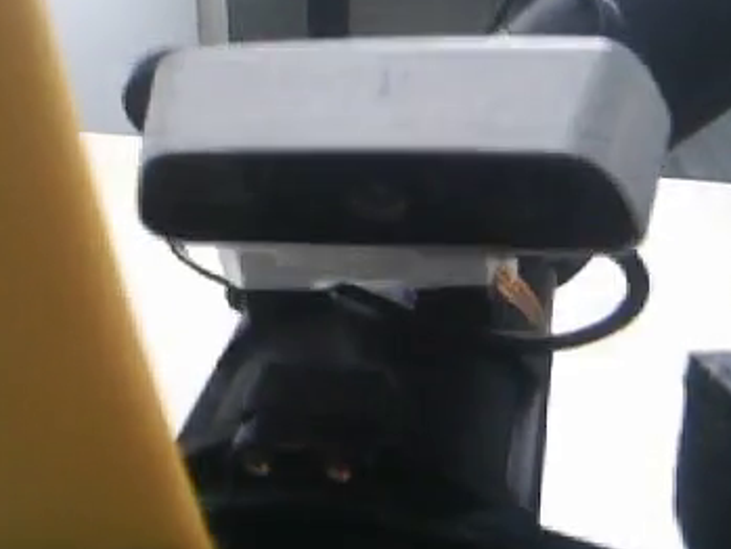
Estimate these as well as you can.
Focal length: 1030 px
**Out of the point at 597,288 and the point at 392,7, which one is the farther away?**
the point at 392,7

**Out of the point at 130,195 and the point at 551,451, which one is the farther away?**
the point at 130,195

**Out of the point at 120,22 and the point at 153,306, which one is the farther away?**
the point at 120,22

**Find the distance between the point at 392,7 and the point at 120,22. Measure in mm.**
1848 mm

**Depth reading at the point at 570,418? Measure in mm.**
594 mm

**Could you work out the distance between the point at 551,451 and the point at 130,195? Measure in mm.**
393 mm

